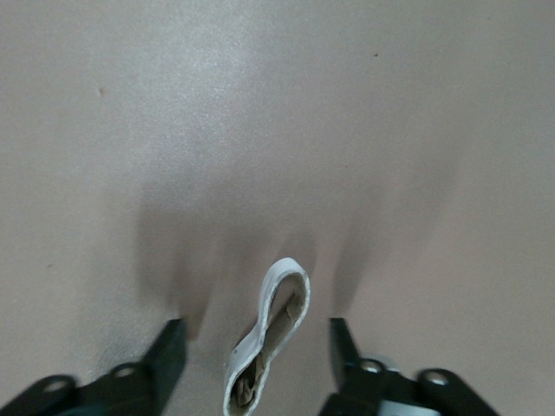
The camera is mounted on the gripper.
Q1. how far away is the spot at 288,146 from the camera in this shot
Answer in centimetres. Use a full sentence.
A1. The z-distance from the camera to the spot at 288,146 is 15.4 centimetres.

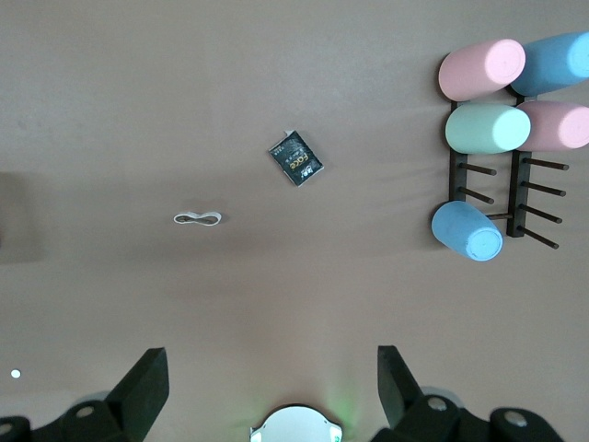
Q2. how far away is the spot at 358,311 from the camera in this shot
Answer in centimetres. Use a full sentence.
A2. The z-distance from the camera to the spot at 358,311 is 66.6 centimetres.

